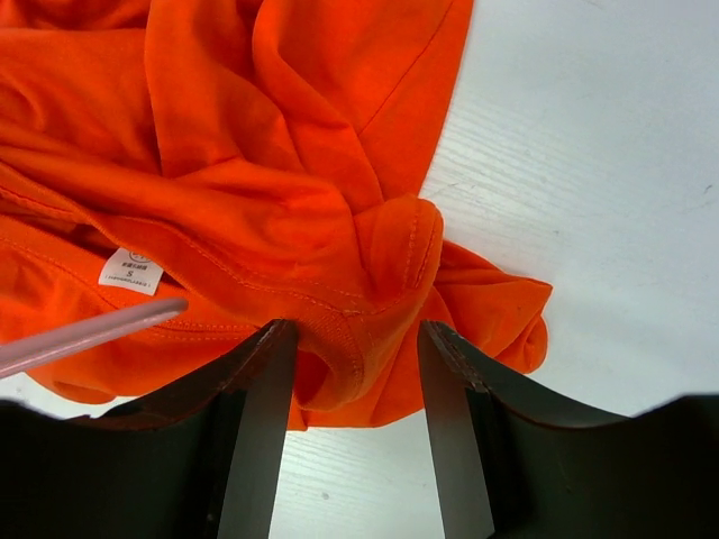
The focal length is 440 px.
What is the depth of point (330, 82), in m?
0.198
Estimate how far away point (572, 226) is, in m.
0.237
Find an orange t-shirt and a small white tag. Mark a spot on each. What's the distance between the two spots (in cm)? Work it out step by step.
Orange t-shirt: pixel (245, 143), depth ≈ 18.7 cm
Small white tag: pixel (128, 270), depth ≈ 18.7 cm
Gap in the image plane ≈ 7.3 cm
Depth gap = 18.7 − 18.7 = 0.0 cm
Total distance = √(gap in the image plane² + depth gap²) = √(7.3² + 0.0²) = 7.3 cm
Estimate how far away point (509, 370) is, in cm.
9.6
